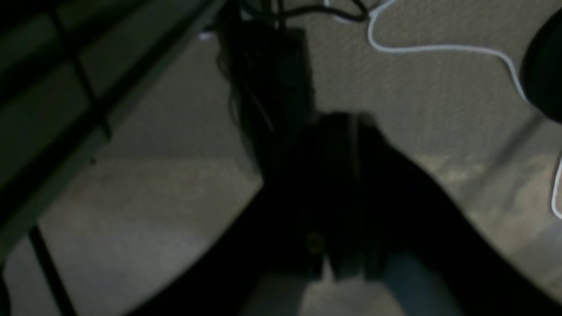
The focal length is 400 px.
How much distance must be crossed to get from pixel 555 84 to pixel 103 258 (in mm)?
1001

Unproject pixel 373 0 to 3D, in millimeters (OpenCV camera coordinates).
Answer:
(135, -227, 567)

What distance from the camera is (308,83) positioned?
630 millimetres

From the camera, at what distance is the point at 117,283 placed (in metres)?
1.048

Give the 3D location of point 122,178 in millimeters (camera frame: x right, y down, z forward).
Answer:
(-299, 41, 838)

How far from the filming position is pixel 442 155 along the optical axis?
70.7 centimetres

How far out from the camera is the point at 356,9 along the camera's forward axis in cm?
57.7

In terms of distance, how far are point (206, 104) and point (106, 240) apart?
1.455 feet

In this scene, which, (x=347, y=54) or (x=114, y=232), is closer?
(x=347, y=54)

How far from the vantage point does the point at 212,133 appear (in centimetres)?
75.1

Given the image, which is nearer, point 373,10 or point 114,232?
point 373,10

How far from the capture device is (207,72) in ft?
2.232

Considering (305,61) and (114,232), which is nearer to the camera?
(305,61)

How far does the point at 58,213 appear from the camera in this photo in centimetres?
91.8

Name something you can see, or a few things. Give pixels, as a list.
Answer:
- looping white cable (555, 200)

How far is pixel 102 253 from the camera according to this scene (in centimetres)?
98.4

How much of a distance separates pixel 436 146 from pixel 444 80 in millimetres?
129

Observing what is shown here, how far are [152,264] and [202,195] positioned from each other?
0.873 feet
